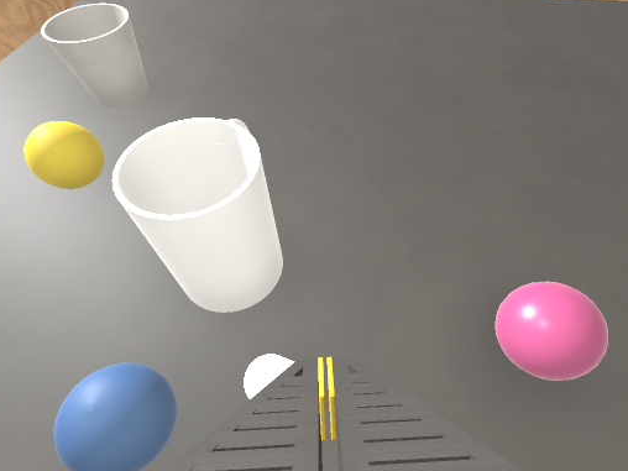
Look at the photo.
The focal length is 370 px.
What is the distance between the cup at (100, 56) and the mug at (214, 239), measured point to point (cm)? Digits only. 28.3
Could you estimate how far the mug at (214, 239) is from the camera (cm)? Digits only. 19.5
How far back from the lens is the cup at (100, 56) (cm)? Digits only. 36.1
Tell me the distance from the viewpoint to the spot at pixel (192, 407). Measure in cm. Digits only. 22.5
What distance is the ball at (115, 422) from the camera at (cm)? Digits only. 17.3
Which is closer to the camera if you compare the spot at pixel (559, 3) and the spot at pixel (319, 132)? spot at pixel (319, 132)
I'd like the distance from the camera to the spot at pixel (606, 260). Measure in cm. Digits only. 27.1
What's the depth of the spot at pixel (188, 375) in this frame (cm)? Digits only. 23.7
